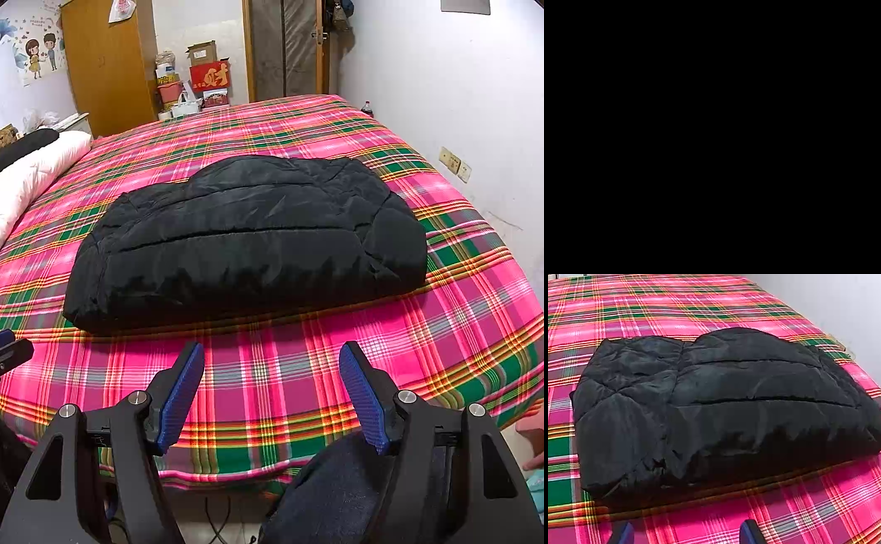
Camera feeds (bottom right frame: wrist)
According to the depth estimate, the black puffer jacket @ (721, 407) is 10 in from the camera.
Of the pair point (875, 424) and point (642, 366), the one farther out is point (875, 424).
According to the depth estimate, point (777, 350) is 15 in from the camera.
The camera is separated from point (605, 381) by 11 in.
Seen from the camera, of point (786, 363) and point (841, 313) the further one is point (841, 313).
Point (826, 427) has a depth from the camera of 12 in.
